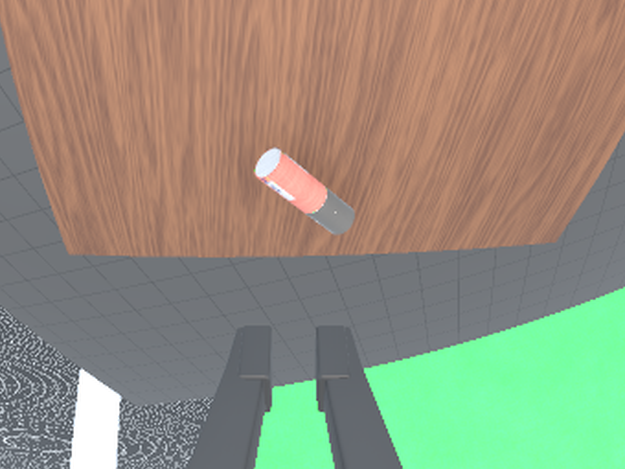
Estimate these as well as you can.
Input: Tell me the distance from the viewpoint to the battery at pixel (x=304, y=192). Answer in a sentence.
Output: In this image, the depth of the battery at pixel (x=304, y=192) is roughly 0.201 meters.
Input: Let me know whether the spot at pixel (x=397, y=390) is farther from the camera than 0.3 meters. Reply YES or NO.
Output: YES
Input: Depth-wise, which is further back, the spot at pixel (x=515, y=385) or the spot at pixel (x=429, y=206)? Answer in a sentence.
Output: In terms of distance to the camera, between the spot at pixel (x=515, y=385) and the spot at pixel (x=429, y=206) the larger belongs to the spot at pixel (x=515, y=385).
